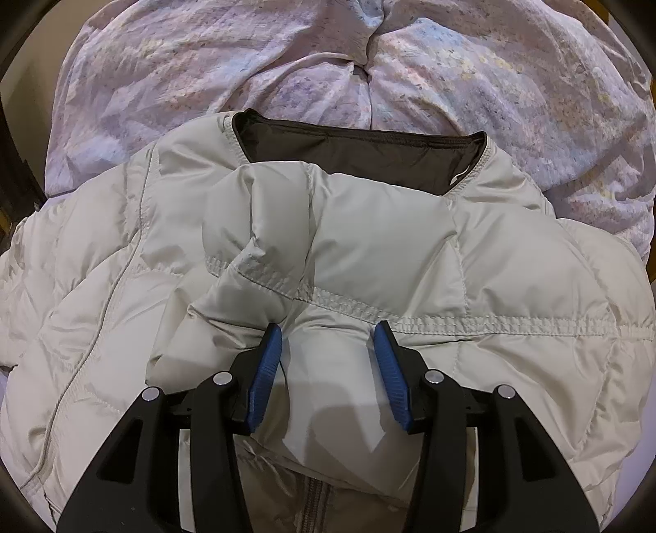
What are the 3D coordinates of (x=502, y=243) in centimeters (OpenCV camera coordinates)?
(11.3, -1.5, 13.3)

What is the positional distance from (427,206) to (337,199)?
0.06 metres

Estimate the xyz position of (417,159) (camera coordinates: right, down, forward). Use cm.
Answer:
(7.1, -8.4, 17.6)

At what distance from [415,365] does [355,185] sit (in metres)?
0.10

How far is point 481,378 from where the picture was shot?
0.11 m

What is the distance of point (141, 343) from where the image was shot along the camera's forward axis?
10.1 cm

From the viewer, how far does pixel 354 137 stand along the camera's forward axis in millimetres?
189

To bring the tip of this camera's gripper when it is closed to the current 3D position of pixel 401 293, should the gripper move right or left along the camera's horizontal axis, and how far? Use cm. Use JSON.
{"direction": "right", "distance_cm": 3.7}

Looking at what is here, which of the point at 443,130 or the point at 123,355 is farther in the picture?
the point at 443,130

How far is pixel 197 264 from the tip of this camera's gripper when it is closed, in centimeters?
8.5

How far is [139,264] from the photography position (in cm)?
13.6

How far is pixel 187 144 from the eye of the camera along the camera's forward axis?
0.15 metres

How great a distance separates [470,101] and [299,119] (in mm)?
155

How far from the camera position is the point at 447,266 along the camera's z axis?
0.13 metres

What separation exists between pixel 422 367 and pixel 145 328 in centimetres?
13.4

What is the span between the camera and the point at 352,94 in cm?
19.6

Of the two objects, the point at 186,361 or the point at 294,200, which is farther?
the point at 294,200

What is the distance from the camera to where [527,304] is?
0.12 m

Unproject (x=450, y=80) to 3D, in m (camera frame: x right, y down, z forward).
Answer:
(0.107, -0.160, 0.154)

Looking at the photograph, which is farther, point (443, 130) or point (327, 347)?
point (443, 130)

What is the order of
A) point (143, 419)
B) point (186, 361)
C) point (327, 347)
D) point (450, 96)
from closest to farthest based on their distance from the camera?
point (143, 419)
point (186, 361)
point (327, 347)
point (450, 96)

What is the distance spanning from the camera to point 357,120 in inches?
8.04

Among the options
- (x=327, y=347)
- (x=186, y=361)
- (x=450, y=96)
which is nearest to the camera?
(x=186, y=361)

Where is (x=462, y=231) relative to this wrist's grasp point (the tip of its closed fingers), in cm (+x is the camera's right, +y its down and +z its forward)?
(8.7, -6.0, 1.7)

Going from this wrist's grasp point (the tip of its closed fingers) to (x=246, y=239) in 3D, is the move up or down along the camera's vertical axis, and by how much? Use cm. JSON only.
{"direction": "up", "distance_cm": 4.8}

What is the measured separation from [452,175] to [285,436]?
0.20 meters

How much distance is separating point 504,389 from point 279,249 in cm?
10.1
